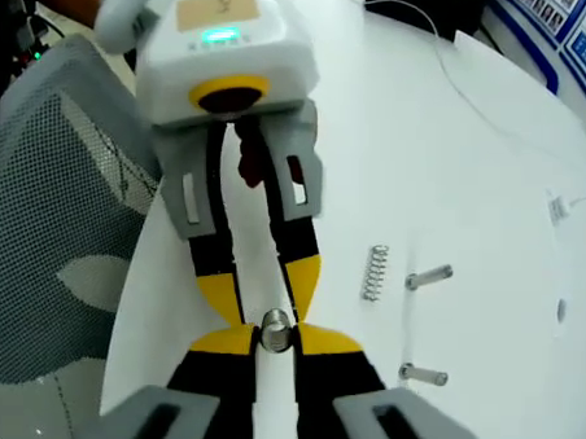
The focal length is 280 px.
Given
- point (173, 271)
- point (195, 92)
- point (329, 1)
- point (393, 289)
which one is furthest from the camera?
point (329, 1)

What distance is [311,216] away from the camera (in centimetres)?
14.8

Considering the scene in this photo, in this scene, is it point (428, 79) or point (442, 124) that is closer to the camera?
point (442, 124)

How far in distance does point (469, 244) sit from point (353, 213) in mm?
155

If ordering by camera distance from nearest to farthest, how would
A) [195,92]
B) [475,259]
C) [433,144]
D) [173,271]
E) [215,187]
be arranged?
1. [195,92]
2. [215,187]
3. [173,271]
4. [475,259]
5. [433,144]

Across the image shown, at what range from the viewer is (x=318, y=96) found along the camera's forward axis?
317mm

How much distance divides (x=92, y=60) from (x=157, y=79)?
17.2cm

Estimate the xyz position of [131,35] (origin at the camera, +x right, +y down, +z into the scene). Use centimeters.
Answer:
(-5.8, -6.6, 6.9)

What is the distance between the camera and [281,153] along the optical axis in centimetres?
13.8

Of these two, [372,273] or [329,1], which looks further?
[329,1]

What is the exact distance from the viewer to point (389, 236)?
0.863ft

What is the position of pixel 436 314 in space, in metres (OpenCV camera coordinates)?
(0.146, 0.099, 0.240)

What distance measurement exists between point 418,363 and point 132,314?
0.269 meters

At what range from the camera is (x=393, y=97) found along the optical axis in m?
0.339

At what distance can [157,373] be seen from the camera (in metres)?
0.188

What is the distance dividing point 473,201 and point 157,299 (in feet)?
1.219

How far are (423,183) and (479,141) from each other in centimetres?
16.2

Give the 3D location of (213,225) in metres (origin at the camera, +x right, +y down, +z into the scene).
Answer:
(-0.041, 0.004, 0.138)

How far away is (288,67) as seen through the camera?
0.255 ft

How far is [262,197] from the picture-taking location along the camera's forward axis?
0.259m

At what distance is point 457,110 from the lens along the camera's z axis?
0.356 metres

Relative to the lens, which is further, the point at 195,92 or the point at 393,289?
the point at 393,289

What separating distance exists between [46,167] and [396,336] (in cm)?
34.6
